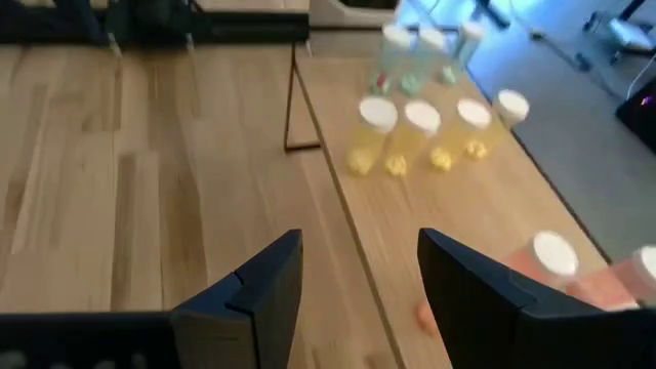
The lateral offset of the white cap at (379,114) from the gripper fingertips is 1.9 cm to the right.
The gripper's remaining advance to be level with the white cap at (379,114) is 13.1 cm.
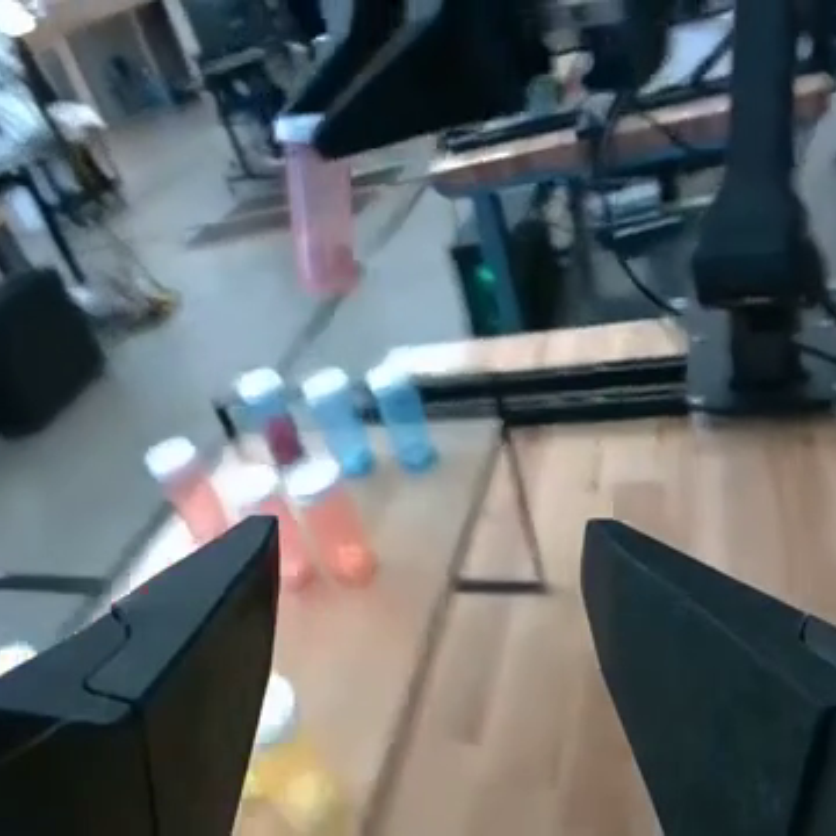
The lateral offset of the white cap at (312,477) from the gripper fingertips is 4.1 cm to the left.
The gripper's remaining advance to be level with the pink medicine bottle at (316,177) is 19.2 cm.
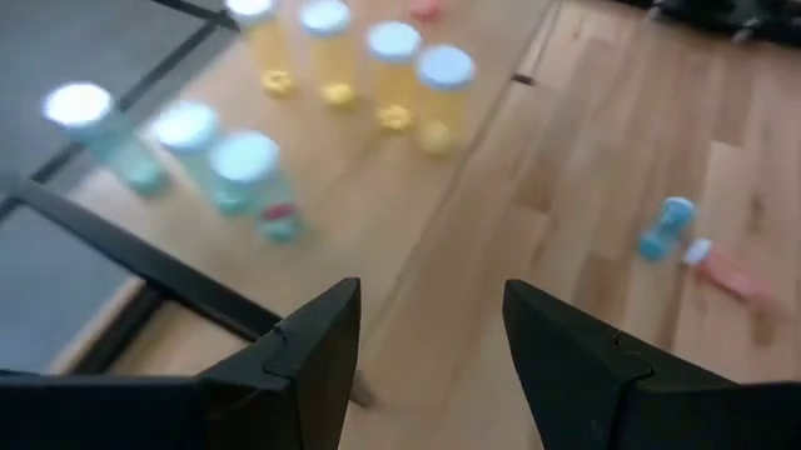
The lateral offset of the bottle at (79,106) from the gripper fingertips is 16.1 cm to the left.
The gripper's remaining advance to be level with the bottle at (79,106) is 9.7 cm.
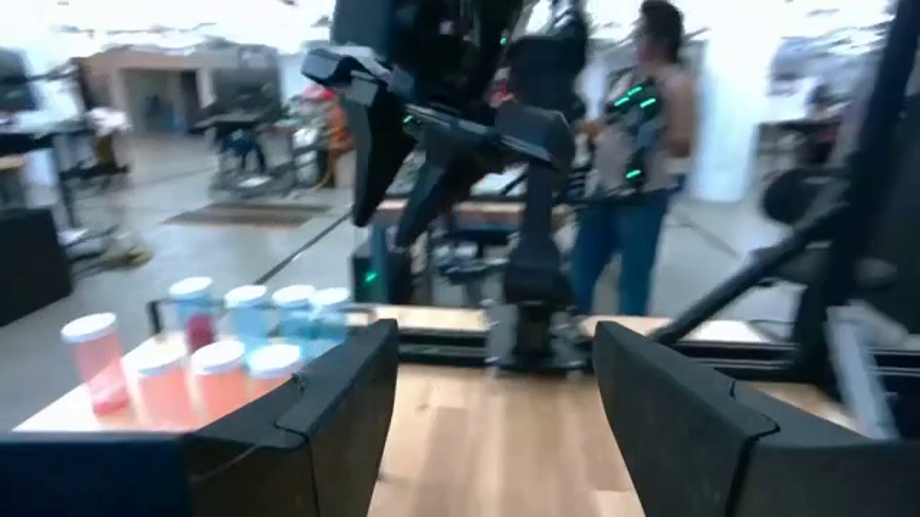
The lateral offset of the white cap at (94,325) from the gripper fingertips is 25.2 cm to the left.
The gripper's remaining advance to be level with the white cap at (94,325) is 17.2 cm.
